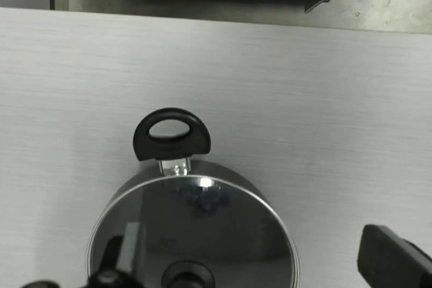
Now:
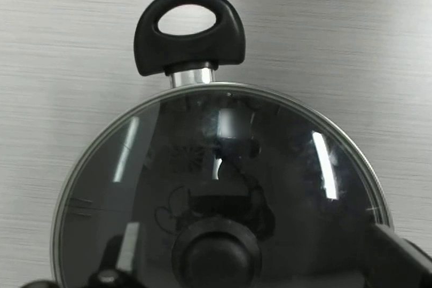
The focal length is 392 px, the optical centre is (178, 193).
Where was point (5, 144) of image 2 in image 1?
[41, 175]
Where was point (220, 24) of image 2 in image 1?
[192, 134]
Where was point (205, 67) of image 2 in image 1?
[183, 157]
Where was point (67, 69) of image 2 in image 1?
[82, 121]
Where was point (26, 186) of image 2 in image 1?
[60, 205]
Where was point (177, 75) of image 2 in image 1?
[163, 162]
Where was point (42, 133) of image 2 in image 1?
[68, 167]
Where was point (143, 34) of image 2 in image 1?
[140, 139]
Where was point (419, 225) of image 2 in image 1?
[341, 232]
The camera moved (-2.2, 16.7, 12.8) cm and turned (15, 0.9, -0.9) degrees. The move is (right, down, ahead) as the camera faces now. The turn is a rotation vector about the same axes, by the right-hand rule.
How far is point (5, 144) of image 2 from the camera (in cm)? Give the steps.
Match in image 1: (41, 175)
Lens distortion: small
Corrected for the turn = (41, 175) rotated by (-15, -0.9, 0.9) degrees = (30, 277)
Parallax in y = 277 - 144 = 133 px
Pixels from centre = 277 - 193 = 84 px
Depth = (focal length * move down - pixels from centre * move ahead) / parallax = (392 * 16.7 - 84 * 12.8) / 133 = (6546.4 - 1075.2) / 133 = 5471.2 / 133 = 41.1 cm
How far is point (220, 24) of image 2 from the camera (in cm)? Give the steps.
Match in image 1: (192, 134)
Lens distortion: small
Corrected for the turn = (192, 134) rotated by (-15, -0.9, 0.9) degrees = (186, 237)
Parallax in y = 237 - 24 = 213 px
Pixels from centre = 237 - 193 = 44 px
Depth = (focal length * move down - pixels from centre * move ahead) / parallax = (392 * 16.7 - 44 * 12.8) / 213 = (6546.4 - 563.2) / 213 = 5983.2 / 213 = 28.1 cm
